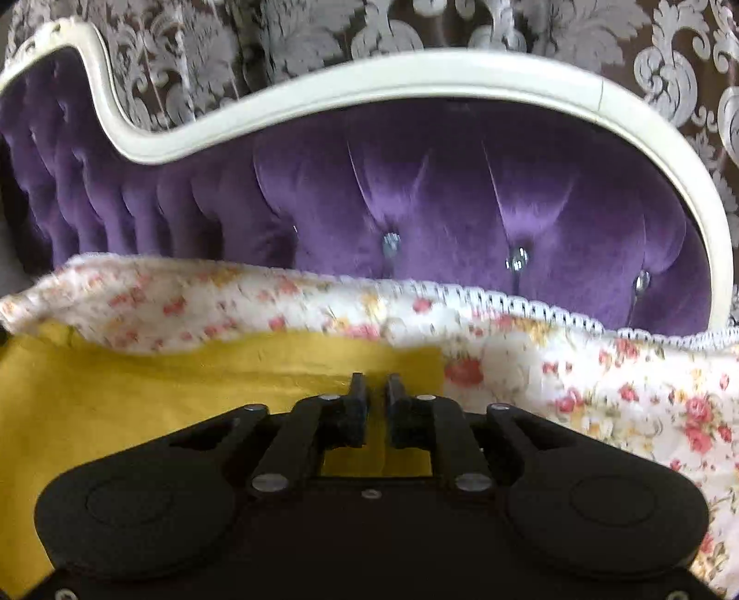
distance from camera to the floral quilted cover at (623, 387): 167 millimeters
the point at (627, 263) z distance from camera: 189 millimeters
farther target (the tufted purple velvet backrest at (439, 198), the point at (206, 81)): the point at (206, 81)
